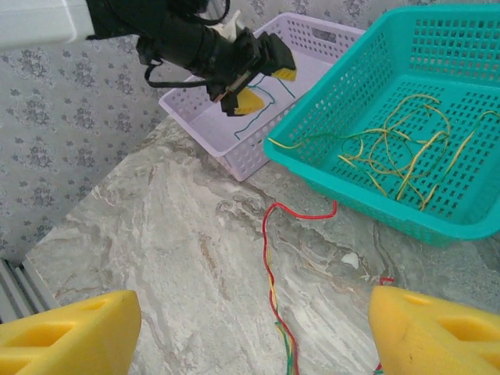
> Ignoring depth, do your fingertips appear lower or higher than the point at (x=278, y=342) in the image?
higher
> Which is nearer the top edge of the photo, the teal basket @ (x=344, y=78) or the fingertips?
the teal basket @ (x=344, y=78)
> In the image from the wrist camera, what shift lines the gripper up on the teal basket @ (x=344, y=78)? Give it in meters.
right: 0.138 m; up: 0.027 m
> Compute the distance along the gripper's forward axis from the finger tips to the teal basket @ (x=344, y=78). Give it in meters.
0.406 m
